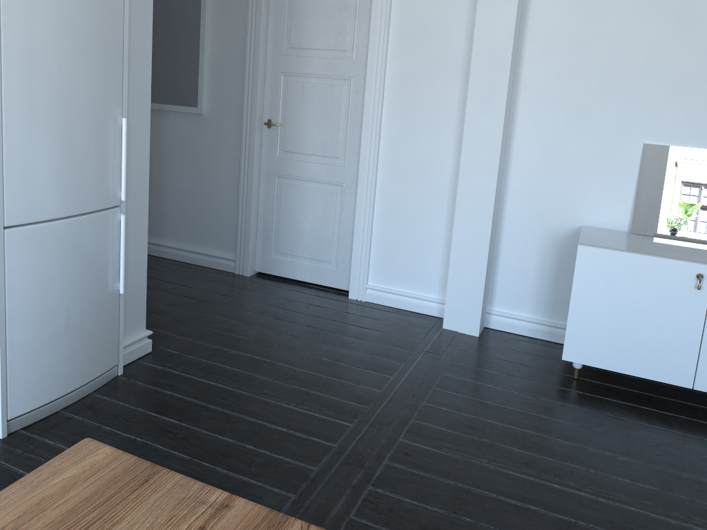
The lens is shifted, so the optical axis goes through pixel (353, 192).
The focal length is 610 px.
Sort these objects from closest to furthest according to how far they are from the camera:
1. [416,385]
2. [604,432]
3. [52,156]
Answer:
[52,156] < [604,432] < [416,385]

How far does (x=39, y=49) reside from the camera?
220cm

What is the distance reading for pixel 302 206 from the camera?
169 inches

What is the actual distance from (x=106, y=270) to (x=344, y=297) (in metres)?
1.86

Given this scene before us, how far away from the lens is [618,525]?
6.86 feet

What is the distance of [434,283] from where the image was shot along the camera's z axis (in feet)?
12.9

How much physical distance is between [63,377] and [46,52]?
1306 mm

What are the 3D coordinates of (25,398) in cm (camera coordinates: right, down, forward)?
(-128, 80, 237)

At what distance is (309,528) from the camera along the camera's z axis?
38.0 inches

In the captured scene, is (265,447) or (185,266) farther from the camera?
(185,266)

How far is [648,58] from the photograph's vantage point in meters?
3.31

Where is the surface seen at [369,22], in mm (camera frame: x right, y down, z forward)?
(105, -1106, 3949)

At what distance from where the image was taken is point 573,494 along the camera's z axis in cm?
224

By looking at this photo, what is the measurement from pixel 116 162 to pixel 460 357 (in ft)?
6.74

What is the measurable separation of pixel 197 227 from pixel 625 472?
3.28m

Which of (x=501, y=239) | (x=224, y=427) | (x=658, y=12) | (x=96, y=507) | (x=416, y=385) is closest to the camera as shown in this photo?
(x=96, y=507)

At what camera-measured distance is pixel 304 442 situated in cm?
243

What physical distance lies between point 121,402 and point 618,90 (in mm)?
2983

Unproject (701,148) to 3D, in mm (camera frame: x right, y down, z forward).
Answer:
(1863, -235, 3258)

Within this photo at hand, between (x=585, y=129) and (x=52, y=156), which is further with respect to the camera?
(x=585, y=129)

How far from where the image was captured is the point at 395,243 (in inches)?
158

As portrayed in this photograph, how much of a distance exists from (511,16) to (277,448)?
250 cm
